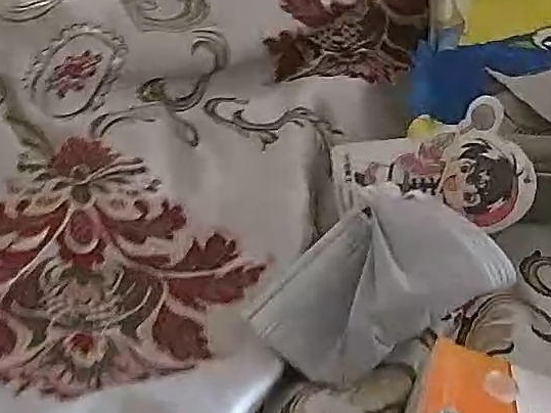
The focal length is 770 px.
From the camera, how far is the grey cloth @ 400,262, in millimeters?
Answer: 294 mm
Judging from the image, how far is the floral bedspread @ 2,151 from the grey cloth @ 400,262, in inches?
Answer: 8.9 in
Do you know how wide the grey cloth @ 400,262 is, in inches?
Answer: 3.7 in
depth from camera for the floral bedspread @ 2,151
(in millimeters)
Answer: 395 mm
